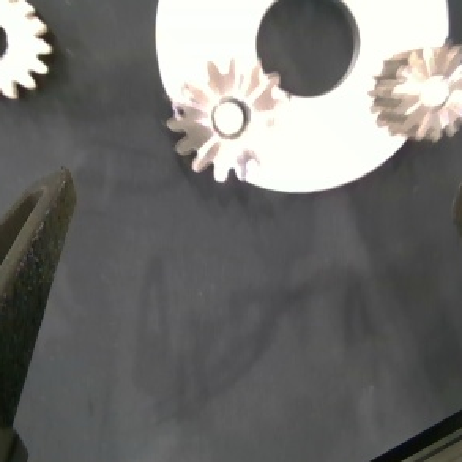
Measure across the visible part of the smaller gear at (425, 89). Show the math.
Real size ≈ 4.0 cm
Edges: (417, 49), (436, 139)
Apparent size = sqrt((436 - 417)^2 + (139 - 49)^2) = 92 px
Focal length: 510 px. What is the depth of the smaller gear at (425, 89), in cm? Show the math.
Distance = focal length * real size / apparent size = 510 * 4.0 / 92 = 22.2 cm
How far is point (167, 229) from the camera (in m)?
0.248
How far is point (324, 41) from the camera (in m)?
0.242
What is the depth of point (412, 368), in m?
0.294
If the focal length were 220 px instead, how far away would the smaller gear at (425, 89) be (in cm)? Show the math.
Distance = focal length * real size / apparent size = 220 * 4.0 / 92 = 9.6 cm
